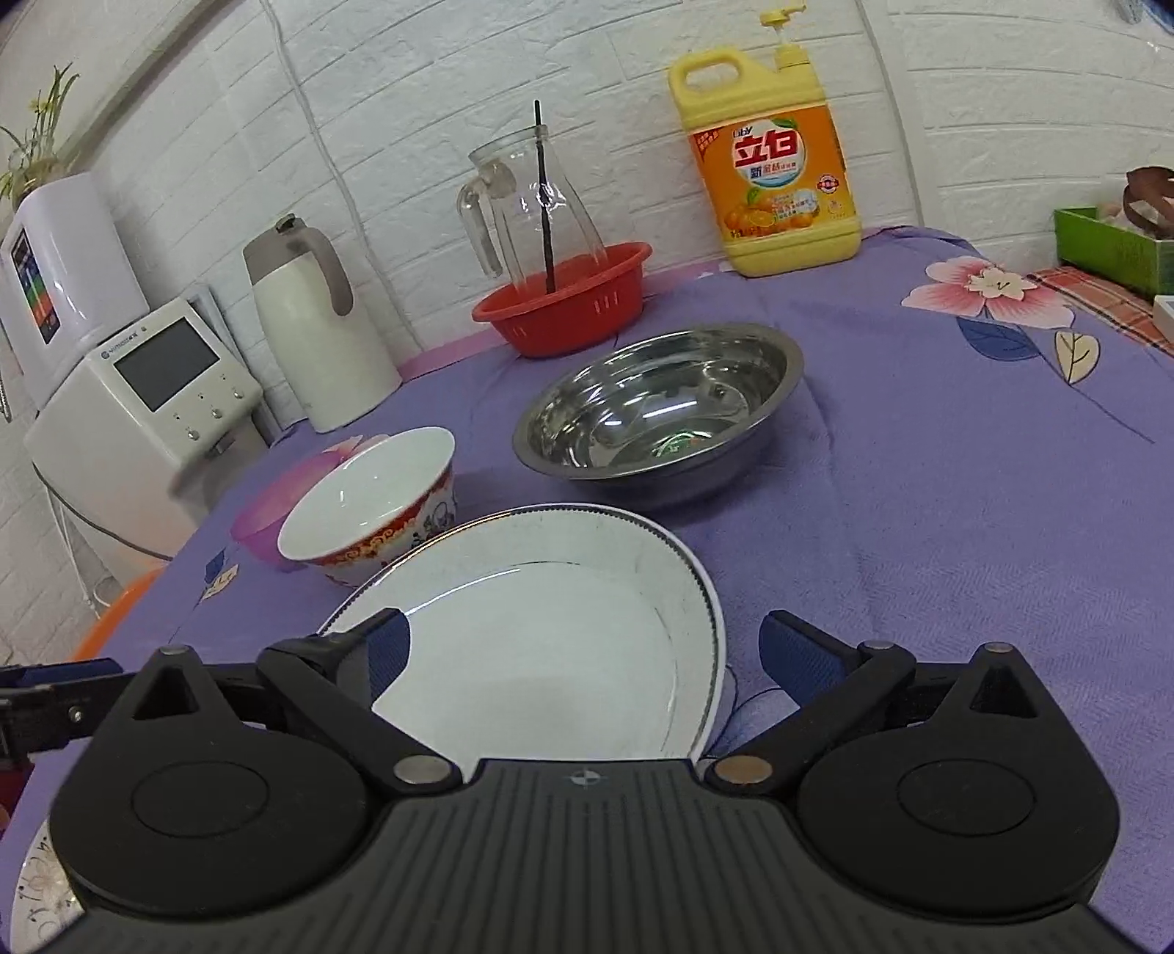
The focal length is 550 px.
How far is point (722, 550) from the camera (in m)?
0.214
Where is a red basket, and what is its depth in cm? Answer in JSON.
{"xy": [588, 310], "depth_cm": 45.9}
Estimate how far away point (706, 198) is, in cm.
54.7
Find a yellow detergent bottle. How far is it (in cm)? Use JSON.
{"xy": [768, 157], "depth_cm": 41.8}
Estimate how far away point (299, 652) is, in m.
0.086
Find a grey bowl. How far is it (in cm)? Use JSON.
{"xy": [662, 422], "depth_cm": 28.7}
